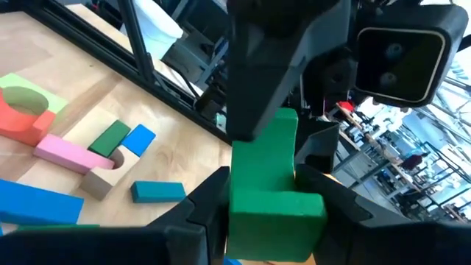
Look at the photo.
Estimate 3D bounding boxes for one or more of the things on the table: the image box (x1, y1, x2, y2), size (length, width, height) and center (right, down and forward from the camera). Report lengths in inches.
natural wood block: [80, 146, 140, 200], [2.2, 1.2, 1.2], [-5.8, 1.9, 11.0] in

